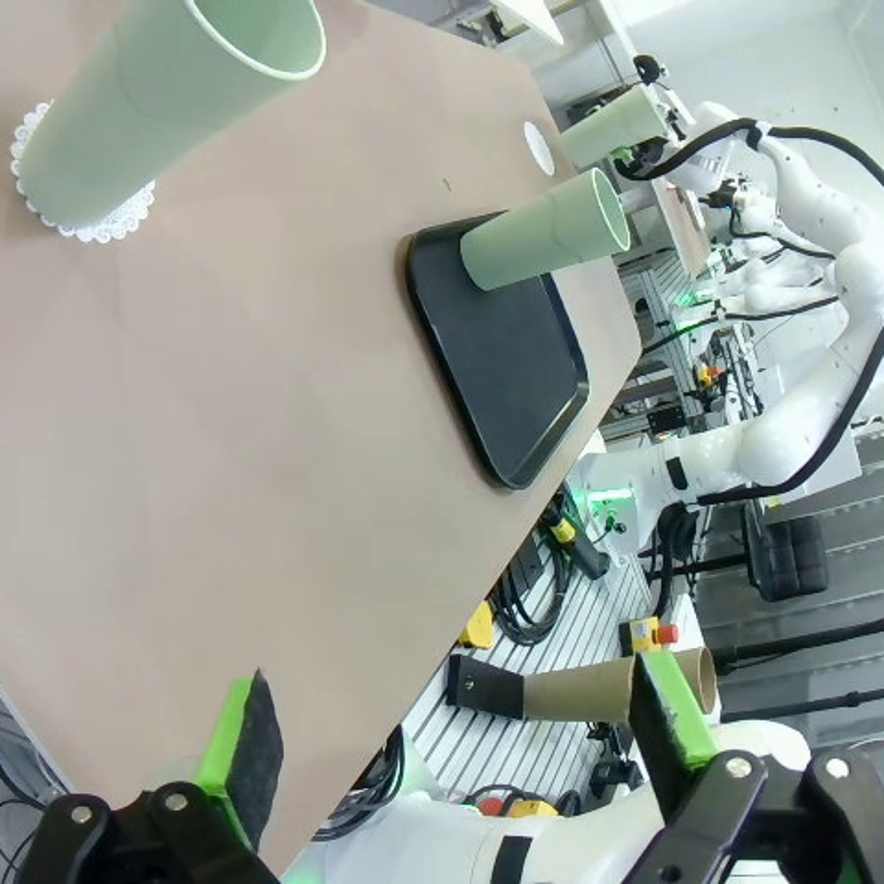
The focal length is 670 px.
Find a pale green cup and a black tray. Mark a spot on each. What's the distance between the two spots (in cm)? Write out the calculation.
Pale green cup: pixel (573, 225), depth: about 58.2 cm
Black tray: pixel (507, 348), depth: about 70.7 cm
Difference across the image: about 11.1 cm
Depth difference = 70.7 - 58.2 = 12.5 cm
Straight-line distance = sqrt(difference across the image^2 + depth difference^2) = sqrt(11.1^2 + 12.5^2) = 16.7 cm
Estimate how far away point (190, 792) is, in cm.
9.5
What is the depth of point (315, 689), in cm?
38.0
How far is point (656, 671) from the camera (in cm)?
12.8
